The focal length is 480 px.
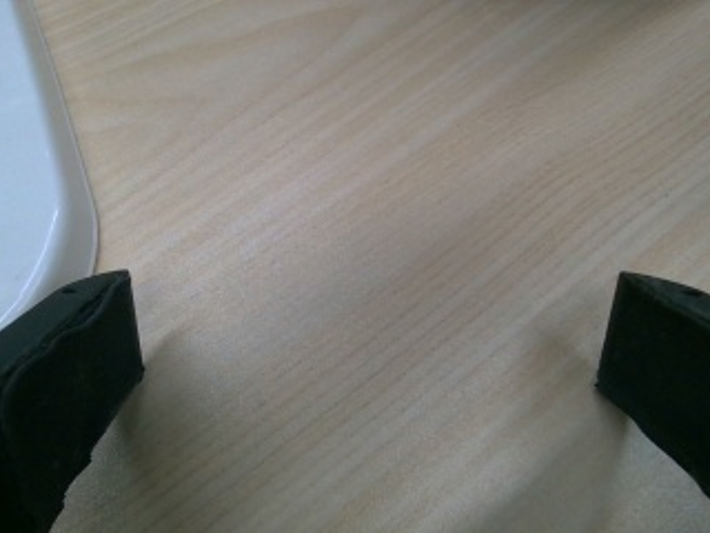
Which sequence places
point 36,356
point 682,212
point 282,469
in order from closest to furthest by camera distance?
point 36,356, point 282,469, point 682,212

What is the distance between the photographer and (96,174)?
120 mm

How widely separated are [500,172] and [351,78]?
49 mm

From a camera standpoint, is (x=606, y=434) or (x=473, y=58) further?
(x=473, y=58)

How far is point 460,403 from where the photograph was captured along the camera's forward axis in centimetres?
10.0

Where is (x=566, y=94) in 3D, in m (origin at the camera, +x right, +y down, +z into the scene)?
(0.058, -0.048, 0.137)

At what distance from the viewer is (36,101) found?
11.8 centimetres

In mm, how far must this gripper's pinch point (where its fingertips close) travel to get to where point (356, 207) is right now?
22

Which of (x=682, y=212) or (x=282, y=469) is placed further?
(x=682, y=212)

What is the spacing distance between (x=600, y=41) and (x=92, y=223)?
15.1cm

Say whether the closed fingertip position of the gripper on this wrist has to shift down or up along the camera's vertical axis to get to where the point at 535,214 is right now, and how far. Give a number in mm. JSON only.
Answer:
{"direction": "up", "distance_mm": 20}

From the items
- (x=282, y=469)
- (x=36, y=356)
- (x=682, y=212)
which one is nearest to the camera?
(x=36, y=356)

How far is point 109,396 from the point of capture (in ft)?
0.25

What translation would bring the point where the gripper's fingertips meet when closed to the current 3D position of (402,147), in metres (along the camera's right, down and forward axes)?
(0.010, -0.038, 0.013)

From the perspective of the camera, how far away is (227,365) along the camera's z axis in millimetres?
101

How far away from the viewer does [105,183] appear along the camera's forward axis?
0.12m

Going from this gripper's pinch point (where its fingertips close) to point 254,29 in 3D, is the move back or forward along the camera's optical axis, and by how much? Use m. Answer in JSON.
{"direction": "forward", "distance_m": 0.029}

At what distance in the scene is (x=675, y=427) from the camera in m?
0.07

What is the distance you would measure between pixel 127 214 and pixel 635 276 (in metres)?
0.11

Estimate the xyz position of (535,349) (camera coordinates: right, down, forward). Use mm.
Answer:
(38, 18, 105)

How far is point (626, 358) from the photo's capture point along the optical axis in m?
0.08

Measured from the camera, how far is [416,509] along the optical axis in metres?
0.09

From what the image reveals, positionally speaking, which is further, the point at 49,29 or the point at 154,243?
the point at 49,29

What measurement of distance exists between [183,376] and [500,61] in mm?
121

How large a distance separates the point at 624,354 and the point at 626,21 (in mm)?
119

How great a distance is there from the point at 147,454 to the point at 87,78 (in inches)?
4.17

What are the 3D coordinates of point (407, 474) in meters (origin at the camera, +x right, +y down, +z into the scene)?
(0.010, 0.040, 0.093)
